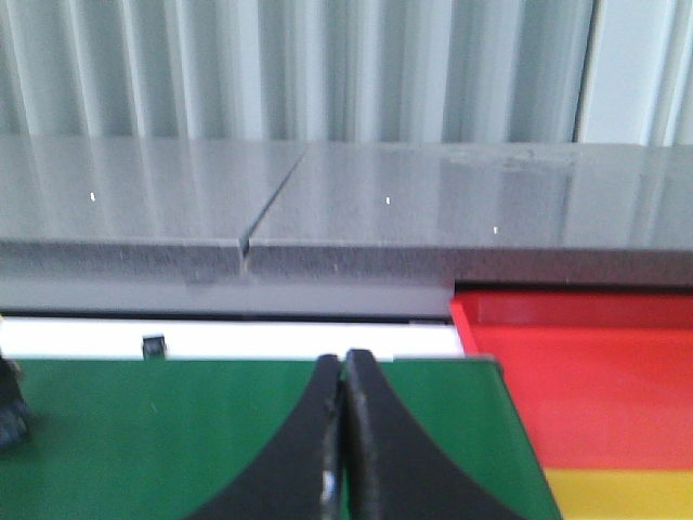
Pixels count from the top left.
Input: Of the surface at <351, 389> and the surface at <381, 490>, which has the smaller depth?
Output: The surface at <381, 490>
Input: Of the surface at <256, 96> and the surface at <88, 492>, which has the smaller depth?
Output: The surface at <88, 492>
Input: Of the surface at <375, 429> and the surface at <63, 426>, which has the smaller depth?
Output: The surface at <375, 429>
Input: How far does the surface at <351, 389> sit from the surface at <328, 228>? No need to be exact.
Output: Around 49 centimetres
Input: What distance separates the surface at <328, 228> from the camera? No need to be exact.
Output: Around 58 centimetres
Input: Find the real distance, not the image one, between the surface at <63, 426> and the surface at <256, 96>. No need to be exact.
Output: Around 79 centimetres
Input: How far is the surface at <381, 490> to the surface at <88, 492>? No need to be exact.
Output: Around 26 centimetres
